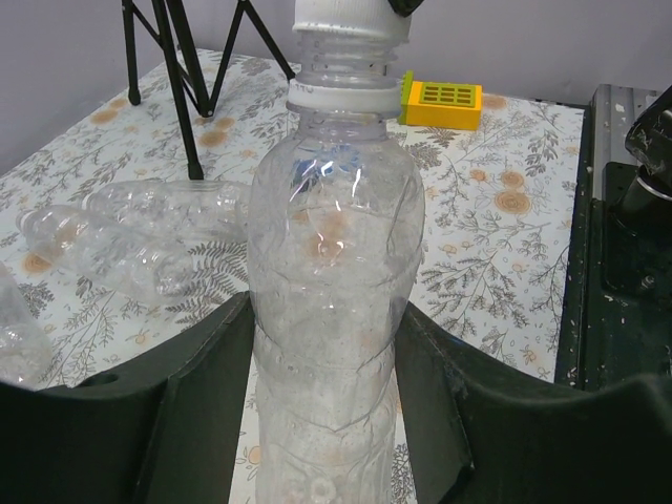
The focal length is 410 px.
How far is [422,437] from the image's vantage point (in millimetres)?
100

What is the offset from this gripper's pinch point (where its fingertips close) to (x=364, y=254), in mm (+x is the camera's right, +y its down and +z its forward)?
(12, -18, -36)

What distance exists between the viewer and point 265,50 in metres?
0.771

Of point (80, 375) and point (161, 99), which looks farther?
point (161, 99)

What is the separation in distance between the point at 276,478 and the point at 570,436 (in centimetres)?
13.3

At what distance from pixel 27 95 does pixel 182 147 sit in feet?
0.777

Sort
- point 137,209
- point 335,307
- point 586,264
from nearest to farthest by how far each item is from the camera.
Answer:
point 335,307, point 586,264, point 137,209

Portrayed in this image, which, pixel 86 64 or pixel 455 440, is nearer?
pixel 455 440

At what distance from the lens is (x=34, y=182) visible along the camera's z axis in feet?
1.775

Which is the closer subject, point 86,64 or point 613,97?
point 613,97

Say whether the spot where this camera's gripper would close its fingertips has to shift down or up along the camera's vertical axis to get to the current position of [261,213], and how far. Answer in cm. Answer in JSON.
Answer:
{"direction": "up", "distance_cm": 3.1}

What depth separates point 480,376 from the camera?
7.8 centimetres

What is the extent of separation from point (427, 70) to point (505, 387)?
0.702m

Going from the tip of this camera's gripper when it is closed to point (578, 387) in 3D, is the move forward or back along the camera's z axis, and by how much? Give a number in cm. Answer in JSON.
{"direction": "forward", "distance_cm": 18.4}

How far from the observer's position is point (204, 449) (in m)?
0.091

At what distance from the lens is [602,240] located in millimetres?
422

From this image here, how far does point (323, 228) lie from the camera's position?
0.112 metres

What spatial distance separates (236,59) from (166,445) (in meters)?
0.788

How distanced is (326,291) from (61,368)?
0.355 meters

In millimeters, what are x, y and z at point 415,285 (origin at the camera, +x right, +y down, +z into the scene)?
(85, 28, 401)

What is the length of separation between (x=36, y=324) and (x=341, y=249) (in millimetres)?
400

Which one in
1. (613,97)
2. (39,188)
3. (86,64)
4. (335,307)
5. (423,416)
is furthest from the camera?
(86,64)

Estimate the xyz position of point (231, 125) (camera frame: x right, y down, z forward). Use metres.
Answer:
(-0.141, -0.191, 0.602)

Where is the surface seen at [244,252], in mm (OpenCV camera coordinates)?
(-89, -4, 440)

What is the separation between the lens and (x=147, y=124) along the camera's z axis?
2.024 feet

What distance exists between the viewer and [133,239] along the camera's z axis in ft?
1.482

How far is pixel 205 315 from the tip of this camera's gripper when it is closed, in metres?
0.272
